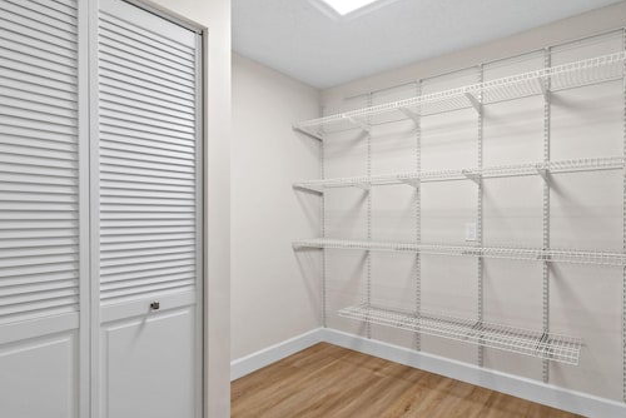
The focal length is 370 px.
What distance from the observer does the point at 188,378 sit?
5.03ft

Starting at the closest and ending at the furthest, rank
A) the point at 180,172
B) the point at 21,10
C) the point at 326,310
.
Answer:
the point at 21,10 < the point at 180,172 < the point at 326,310

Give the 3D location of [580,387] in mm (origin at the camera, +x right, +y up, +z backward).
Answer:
(1596, -1070, -2241)

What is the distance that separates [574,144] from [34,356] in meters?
2.83

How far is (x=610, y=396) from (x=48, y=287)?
287cm

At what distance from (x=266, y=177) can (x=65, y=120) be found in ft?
5.86

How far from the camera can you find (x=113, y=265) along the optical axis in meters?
1.33

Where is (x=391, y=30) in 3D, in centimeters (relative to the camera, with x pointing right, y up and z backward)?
(49, 113, -243)

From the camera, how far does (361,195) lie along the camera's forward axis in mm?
3213

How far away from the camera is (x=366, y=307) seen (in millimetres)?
3175

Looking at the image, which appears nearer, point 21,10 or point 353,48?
point 21,10

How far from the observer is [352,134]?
329 centimetres

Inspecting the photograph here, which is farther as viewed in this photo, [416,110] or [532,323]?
[416,110]

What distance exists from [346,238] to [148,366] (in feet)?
7.03

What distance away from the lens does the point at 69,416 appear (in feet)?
3.93

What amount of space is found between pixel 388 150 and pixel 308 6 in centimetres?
131

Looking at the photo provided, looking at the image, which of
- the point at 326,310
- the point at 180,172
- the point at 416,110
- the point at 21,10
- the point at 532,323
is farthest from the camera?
the point at 326,310

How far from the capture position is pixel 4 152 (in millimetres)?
1085

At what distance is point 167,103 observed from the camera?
1507mm

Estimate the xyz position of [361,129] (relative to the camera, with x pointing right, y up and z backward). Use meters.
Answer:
(0.41, 0.67, -3.23)

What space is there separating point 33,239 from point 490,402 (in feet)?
8.53

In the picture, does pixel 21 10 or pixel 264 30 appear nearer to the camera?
pixel 21 10

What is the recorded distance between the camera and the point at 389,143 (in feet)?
10.1
